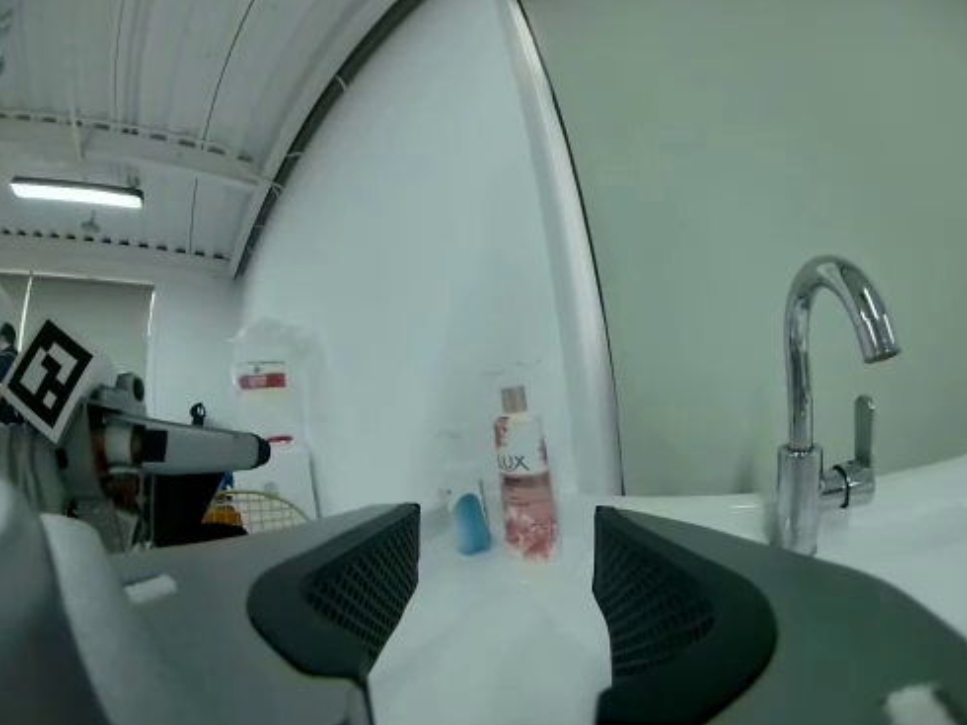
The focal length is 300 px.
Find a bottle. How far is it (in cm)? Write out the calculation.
Position in the image: (521, 484)
Endpoints: (499, 475), (548, 469)
Size in the image = √((548 − 499)² + (475 − 469)²) = 49 px
Actual size ≈ 5.9 cm
Distance from the camera = focal length × actual size ÷ size in the image = 300 × 5.9 ÷ 49 = 36.1 cm
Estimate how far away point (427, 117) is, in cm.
64.7
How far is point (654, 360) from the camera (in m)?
0.47
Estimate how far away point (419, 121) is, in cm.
66.7
